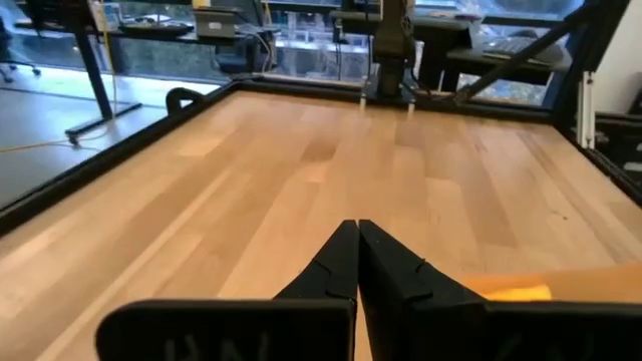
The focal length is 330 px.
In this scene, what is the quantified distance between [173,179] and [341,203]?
22.6 centimetres

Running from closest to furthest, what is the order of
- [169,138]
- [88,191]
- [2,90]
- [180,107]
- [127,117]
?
1. [88,191]
2. [169,138]
3. [180,107]
4. [127,117]
5. [2,90]

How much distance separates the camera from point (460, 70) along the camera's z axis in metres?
1.001

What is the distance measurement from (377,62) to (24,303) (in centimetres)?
67.4

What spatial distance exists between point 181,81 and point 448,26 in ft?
10.408

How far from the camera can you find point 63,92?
3.235 meters

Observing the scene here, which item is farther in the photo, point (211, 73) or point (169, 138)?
point (211, 73)

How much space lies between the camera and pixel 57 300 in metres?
0.262

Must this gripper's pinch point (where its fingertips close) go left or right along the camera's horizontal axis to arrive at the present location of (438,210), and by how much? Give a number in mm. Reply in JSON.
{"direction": "right", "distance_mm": 132}

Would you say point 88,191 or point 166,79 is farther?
point 166,79

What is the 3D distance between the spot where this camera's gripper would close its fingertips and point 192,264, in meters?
0.242

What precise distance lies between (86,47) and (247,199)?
285.2 cm

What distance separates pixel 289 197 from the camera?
0.408 meters

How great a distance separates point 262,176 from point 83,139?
262.3 centimetres

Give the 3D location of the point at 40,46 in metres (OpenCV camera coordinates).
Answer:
(-3.003, -1.454, 3.409)

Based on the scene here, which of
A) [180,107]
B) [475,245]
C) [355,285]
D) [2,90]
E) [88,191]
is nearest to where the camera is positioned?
[355,285]

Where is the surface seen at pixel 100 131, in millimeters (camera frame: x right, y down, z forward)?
(-1752, -407, 2527)

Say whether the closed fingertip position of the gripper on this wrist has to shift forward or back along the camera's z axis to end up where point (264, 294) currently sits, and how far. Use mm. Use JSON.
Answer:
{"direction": "forward", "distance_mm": 168}

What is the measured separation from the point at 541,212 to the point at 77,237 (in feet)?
1.742

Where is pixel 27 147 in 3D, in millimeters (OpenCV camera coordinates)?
(-2100, -254, 2276)

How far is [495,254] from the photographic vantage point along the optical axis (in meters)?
0.337

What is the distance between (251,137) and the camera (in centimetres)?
55.7

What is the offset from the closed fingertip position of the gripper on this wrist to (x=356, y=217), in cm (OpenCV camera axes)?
(2.8, 2.0, 27.0)

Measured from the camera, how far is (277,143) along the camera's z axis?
21.34 inches

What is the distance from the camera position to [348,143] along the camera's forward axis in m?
0.556

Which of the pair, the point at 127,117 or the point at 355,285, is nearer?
the point at 355,285

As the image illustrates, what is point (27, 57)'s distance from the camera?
3465 millimetres
